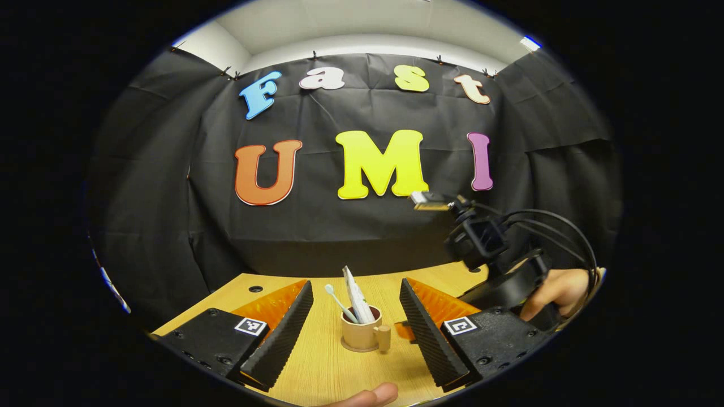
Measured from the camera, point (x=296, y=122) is 61.4 cm away.
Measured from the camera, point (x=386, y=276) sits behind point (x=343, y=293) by 11.5 cm.
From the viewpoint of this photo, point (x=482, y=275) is 49.1 cm away.
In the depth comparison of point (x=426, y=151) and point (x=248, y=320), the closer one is point (x=248, y=320).
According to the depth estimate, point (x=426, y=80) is 63.9 cm from the camera.
